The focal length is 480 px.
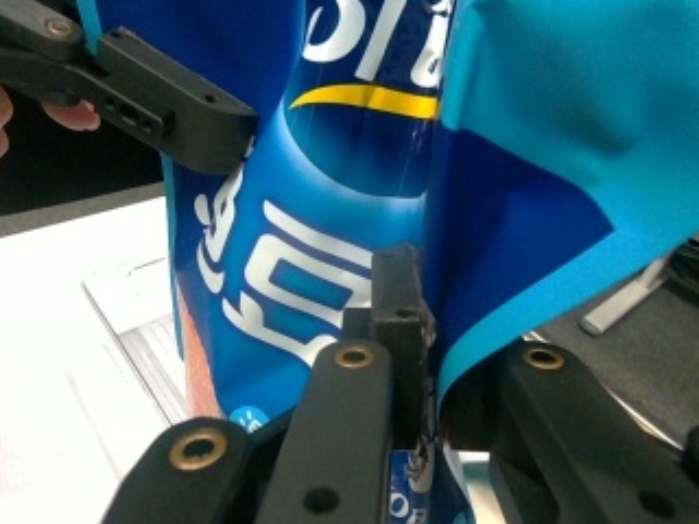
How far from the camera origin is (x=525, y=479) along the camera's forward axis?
0.234 feet

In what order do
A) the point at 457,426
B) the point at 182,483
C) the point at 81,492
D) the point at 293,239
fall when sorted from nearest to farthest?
the point at 182,483, the point at 457,426, the point at 293,239, the point at 81,492

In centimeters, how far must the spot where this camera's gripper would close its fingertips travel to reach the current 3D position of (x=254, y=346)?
6.5

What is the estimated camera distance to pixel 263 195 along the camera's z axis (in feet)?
0.363

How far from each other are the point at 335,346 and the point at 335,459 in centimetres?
2.5

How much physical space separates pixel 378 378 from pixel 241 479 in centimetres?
2.3

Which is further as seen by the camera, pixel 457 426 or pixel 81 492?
pixel 81 492

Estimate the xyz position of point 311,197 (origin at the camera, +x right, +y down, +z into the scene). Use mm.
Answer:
(-8, -13, 100)

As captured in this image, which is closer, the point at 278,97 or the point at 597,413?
the point at 597,413

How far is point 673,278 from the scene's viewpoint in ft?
5.509

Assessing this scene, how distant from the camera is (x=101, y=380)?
1.342 feet

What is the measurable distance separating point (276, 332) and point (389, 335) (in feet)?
0.241

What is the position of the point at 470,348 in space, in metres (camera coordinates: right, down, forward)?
(0.020, 0.014, 0.075)

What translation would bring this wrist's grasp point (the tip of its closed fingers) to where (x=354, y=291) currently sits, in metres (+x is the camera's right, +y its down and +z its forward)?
(-0.013, 0.001, 0.006)

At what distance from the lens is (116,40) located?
0.384 feet

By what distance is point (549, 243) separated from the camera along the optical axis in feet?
0.206

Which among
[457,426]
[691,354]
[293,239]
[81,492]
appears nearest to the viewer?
[457,426]

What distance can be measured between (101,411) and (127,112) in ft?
1.111

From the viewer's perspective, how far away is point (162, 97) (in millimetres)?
119

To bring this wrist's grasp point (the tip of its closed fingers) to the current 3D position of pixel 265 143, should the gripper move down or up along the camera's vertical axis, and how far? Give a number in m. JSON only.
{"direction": "up", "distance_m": 0.032}

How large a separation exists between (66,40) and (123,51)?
0.041 ft

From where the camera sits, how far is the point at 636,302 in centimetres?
150.9

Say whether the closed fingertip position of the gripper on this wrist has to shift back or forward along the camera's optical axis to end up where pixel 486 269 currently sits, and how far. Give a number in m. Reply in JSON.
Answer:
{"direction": "back", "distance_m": 0.040}

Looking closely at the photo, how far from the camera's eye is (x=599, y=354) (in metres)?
1.355

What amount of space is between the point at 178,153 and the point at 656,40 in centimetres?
11.4

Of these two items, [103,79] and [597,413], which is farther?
[103,79]

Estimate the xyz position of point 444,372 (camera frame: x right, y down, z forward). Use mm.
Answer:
(16, 19, 81)
